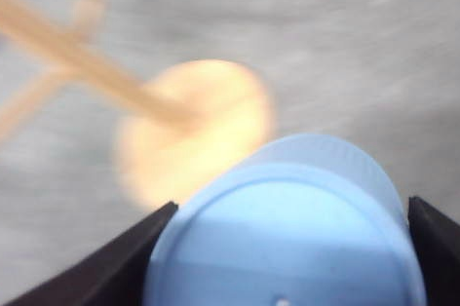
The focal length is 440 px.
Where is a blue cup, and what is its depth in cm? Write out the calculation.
Position in the image: (290, 251)
Endpoints: (159, 239), (410, 239)
Span in the image = 410 − 159 = 251 px
Actual span ≈ 5.0 cm
Depth = focal length × actual span ÷ span in the image = 440 × 5.0 ÷ 251 = 8.8 cm
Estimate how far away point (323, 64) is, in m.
0.39
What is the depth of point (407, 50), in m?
0.36
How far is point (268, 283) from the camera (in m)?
0.09
